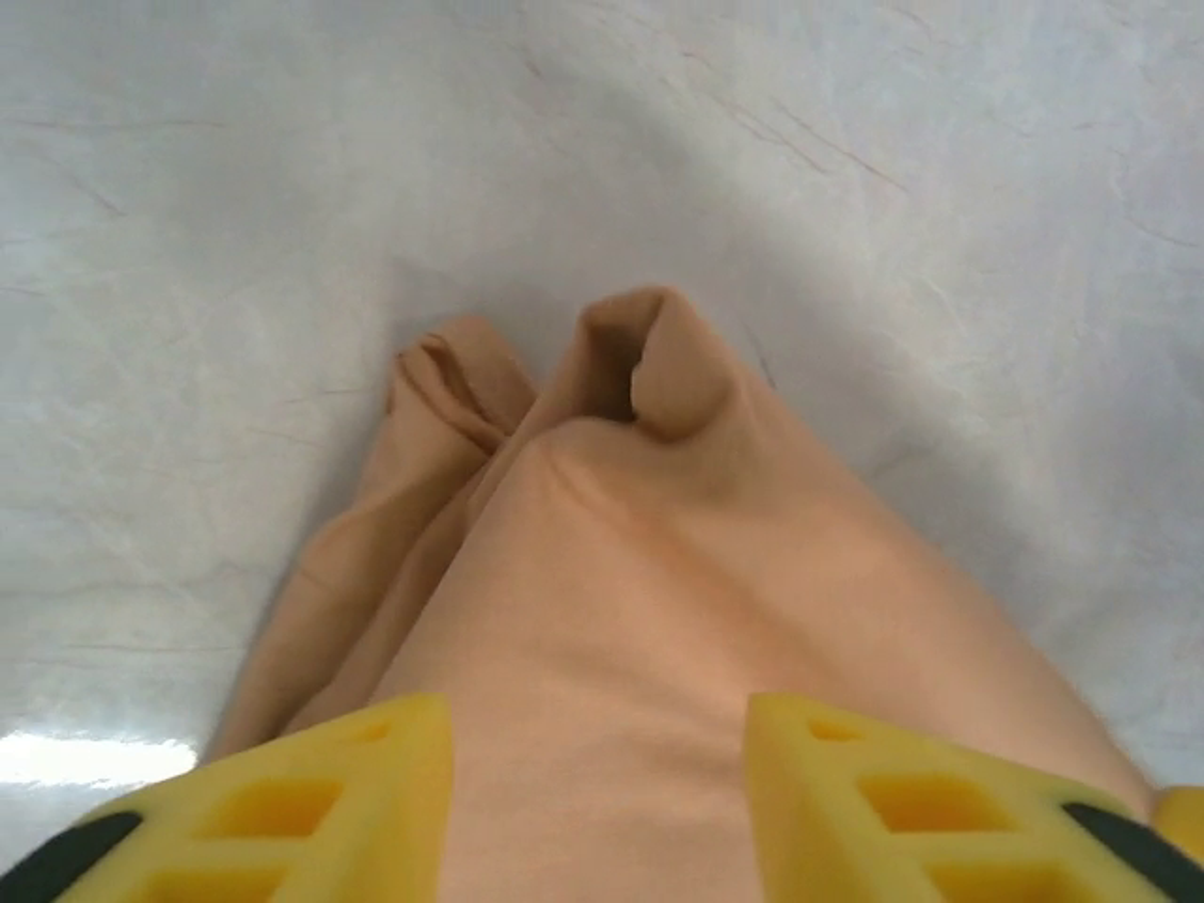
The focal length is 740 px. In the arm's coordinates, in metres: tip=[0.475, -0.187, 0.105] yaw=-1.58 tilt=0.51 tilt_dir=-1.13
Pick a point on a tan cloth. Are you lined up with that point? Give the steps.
Tan cloth: pixel (612, 554)
Where the gripper would land: (461, 572)
Error right in the picture ≈ 0.028 m
Error up in the picture ≈ 0.002 m
Picture right, in the arm's axes = (cos(yaw), sin(yaw)) = (cos(-1.58), sin(-1.58)) = (-0.009, -1.000)
Picture up, in the arm's axes = (-sin(yaw), cos(yaw)) = (1.000, -0.009)
Move = error right × picture right + error up × picture up = 0.028 × (-0.009, -1.000) + 0.002 × (1.000, -0.009) = (0.002, -0.028) m
Target = tip + move = (0.475, -0.187) + (0.002, -0.028) = (0.477, -0.215) m
Length of the move = √(0.002² + (-0.028)²) = 0.028 m
Lined up (within 0.02 m)? 0.028 ≥ 0.02, so no
